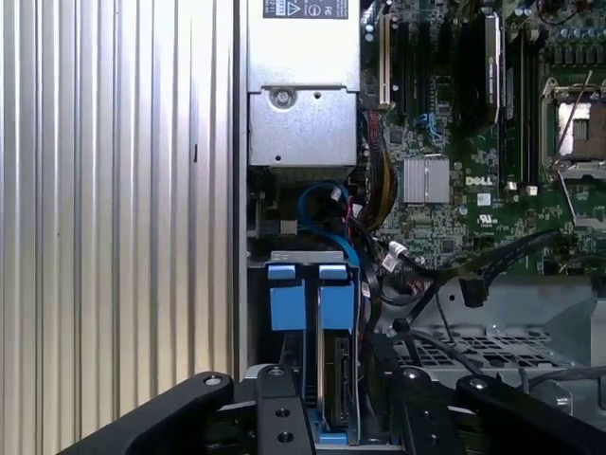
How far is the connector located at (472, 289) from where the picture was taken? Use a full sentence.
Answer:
The picture puts the connector located at (472, 289) at a depth of 17.2 cm.
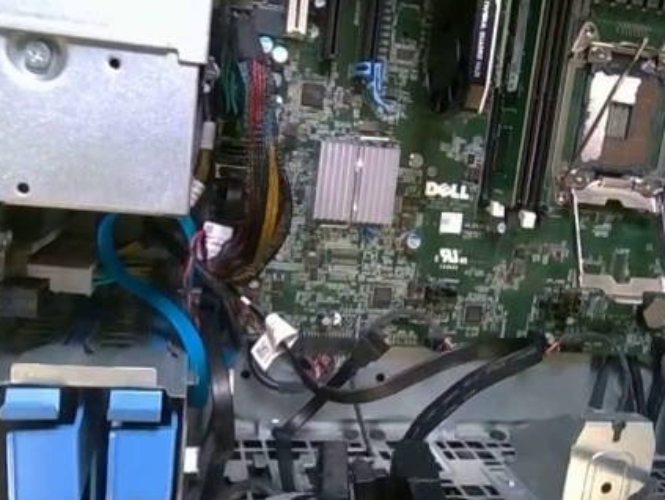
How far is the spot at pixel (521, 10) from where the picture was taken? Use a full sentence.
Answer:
The picture puts the spot at pixel (521, 10) at a depth of 32.2 cm.
